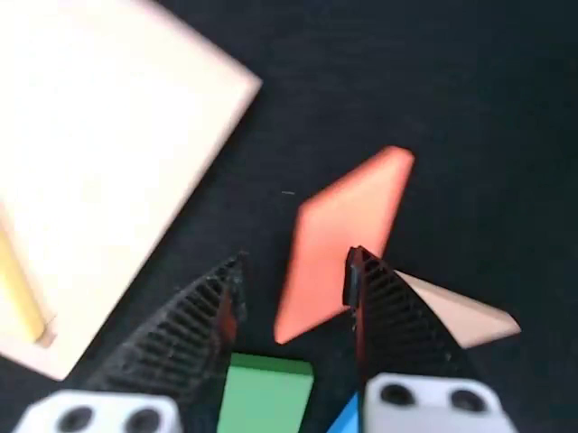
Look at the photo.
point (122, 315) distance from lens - 14 centimetres
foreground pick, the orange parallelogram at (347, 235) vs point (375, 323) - point (375, 323)
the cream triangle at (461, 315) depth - 14 centimetres
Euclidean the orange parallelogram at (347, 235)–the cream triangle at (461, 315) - 5 centimetres
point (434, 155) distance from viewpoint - 13 centimetres
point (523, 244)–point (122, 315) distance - 14 centimetres
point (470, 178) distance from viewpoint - 13 centimetres
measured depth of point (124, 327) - 15 centimetres
